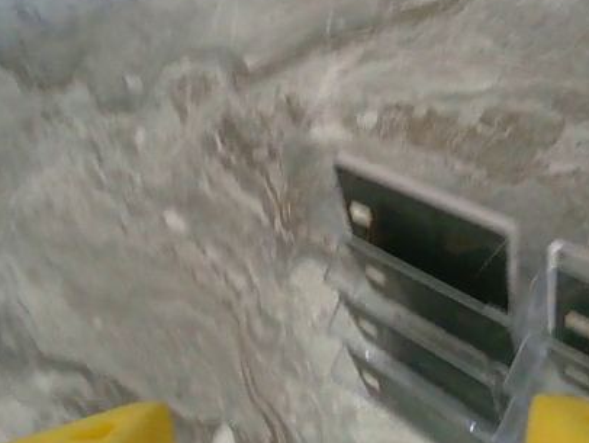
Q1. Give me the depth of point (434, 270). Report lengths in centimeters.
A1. Maybe 23.6cm.

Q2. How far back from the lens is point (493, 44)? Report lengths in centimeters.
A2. Point (493, 44) sits about 33.6cm away.

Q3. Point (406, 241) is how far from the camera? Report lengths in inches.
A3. About 9.3in.

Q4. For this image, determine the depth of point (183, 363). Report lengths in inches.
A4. Close to 16.7in.

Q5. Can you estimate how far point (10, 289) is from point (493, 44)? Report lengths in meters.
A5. 0.520m

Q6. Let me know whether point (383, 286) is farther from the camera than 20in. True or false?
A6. False.

